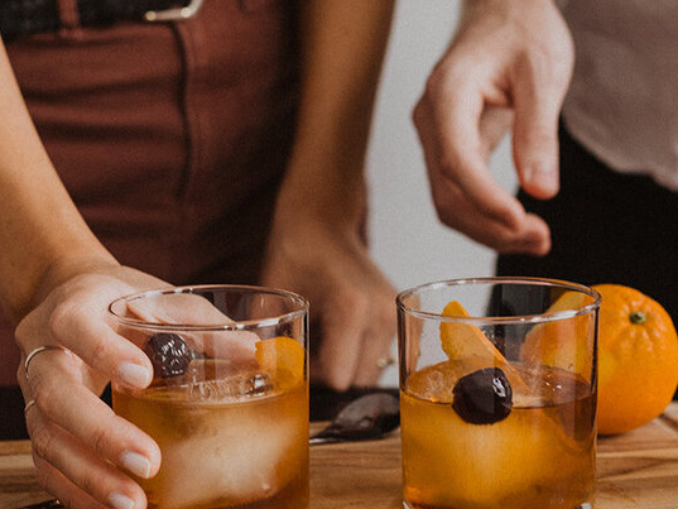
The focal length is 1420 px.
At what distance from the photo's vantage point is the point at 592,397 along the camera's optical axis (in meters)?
0.90

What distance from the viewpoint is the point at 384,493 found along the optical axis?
977 millimetres

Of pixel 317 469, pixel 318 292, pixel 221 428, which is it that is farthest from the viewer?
pixel 318 292

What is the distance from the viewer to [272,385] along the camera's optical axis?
0.90 meters

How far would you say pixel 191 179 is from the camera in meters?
1.53

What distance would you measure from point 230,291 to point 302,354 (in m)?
0.08

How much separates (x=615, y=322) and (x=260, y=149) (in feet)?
1.98

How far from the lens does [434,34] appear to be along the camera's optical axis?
99.7 inches

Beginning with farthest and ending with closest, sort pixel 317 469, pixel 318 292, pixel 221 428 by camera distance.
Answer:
pixel 318 292
pixel 317 469
pixel 221 428

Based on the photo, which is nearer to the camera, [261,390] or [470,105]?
[261,390]

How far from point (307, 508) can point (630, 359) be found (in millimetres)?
281

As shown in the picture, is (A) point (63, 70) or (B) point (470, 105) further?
(A) point (63, 70)

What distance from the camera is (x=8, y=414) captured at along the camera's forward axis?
48.8 inches

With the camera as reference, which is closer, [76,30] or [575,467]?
[575,467]

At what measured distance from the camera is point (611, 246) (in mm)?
1497

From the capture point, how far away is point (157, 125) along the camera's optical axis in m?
1.50

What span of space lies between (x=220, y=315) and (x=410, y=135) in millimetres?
1606

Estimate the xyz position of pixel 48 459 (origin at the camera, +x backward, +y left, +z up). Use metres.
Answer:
(-0.94, 0.19, -0.13)

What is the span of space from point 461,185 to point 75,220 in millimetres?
295

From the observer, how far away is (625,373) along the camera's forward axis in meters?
1.05

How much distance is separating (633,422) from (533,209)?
49 cm

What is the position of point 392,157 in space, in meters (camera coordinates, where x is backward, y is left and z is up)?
(-2.55, -0.10, 0.18)

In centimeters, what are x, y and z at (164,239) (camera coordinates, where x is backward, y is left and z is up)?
(-154, 18, 2)
